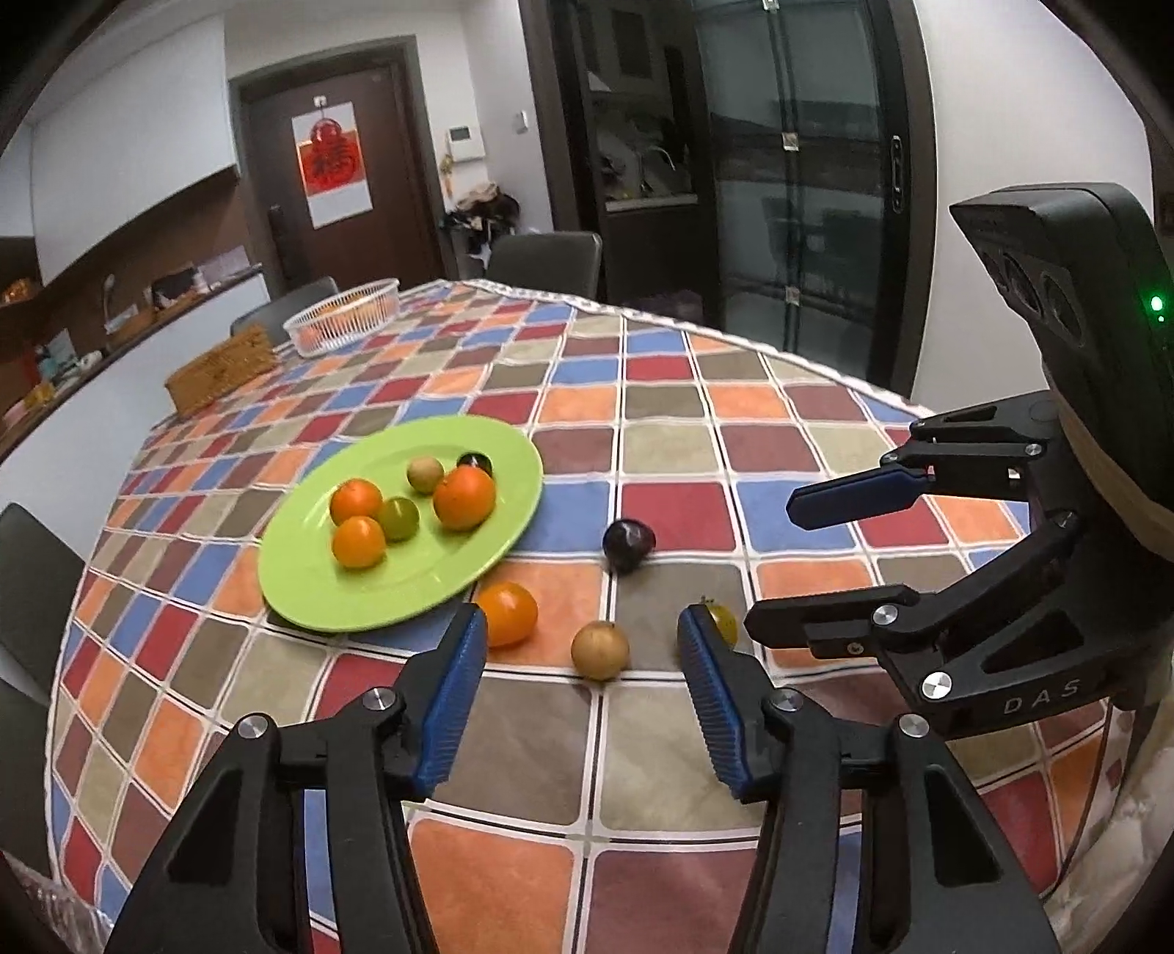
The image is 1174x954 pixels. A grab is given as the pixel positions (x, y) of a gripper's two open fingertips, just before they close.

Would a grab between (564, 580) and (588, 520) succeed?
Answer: No

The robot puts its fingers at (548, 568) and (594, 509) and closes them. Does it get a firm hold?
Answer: No

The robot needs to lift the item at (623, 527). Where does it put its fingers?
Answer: [[587, 556], [675, 550]]

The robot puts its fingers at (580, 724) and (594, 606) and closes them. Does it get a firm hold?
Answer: Yes

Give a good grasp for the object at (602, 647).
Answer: [[551, 670], [652, 652]]

